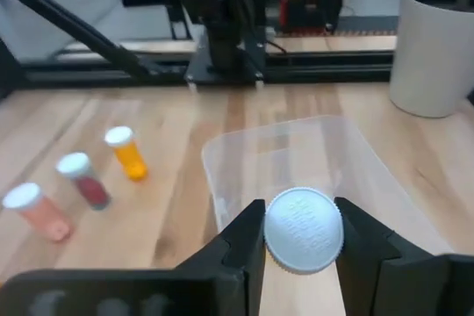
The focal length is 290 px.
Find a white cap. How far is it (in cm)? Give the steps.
Location: (118, 137)
Edge pixels: (105, 136), (132, 136)
Size in the image = 132 - 105 = 27 px
Actual size ≈ 2.8 cm
Depth = focal length × actual size / size in the image = 290 × 2.8 / 27 = 30.1 cm
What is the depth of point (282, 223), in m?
0.086
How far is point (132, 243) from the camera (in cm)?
27.1
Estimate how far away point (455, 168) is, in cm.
32.9
